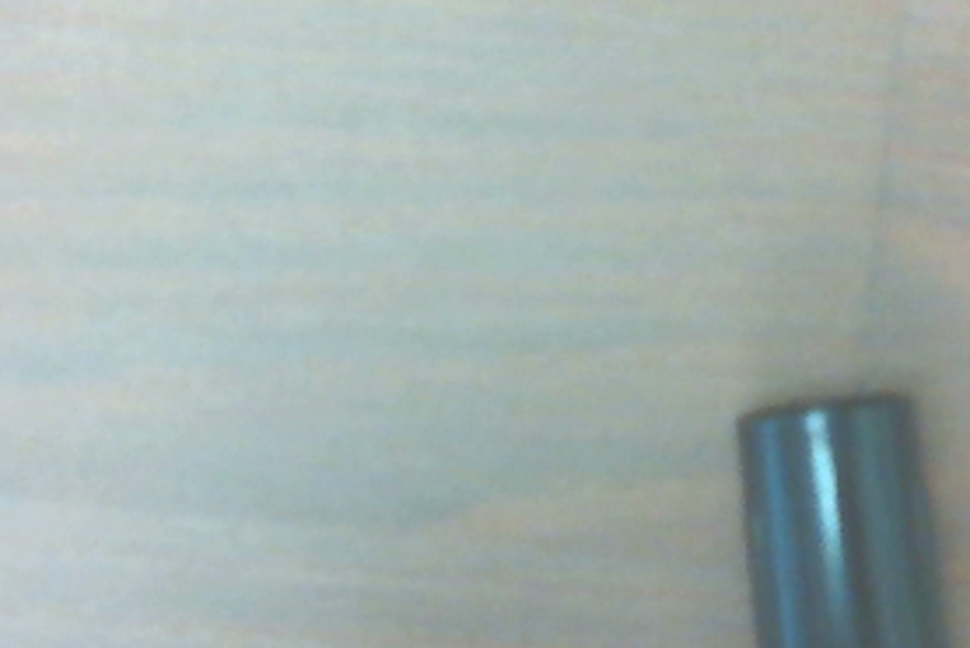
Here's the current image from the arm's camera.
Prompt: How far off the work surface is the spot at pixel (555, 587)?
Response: 0 mm

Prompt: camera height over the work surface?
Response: 161 mm

